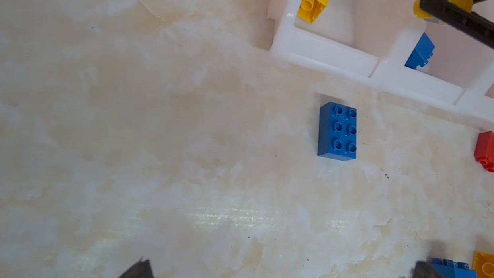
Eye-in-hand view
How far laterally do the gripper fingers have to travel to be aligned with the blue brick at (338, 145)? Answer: Right 56 millimetres
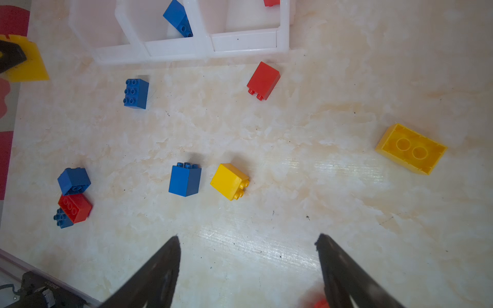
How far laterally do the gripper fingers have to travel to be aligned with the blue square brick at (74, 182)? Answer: Left 339 millimetres
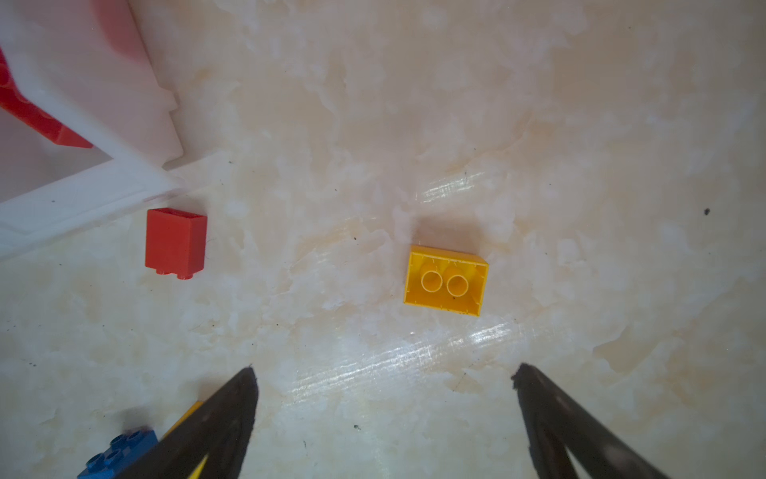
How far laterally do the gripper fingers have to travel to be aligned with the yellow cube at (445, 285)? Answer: Right 38 millimetres
